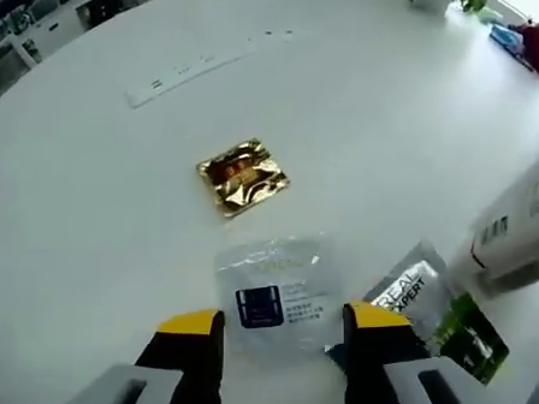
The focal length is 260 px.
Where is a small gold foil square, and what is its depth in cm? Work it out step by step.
Pixel: (244, 176)
Edge pixels: (213, 191), (272, 160)
Apparent span = √((272 − 213)² + (191 − 160)²) = 67 px
Actual span ≈ 5.9 cm
Depth = focal length × actual span / apparent span = 260 × 5.9 / 67 = 22.9 cm
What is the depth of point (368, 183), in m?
0.213
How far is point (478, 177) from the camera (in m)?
0.215
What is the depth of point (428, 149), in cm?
23.3
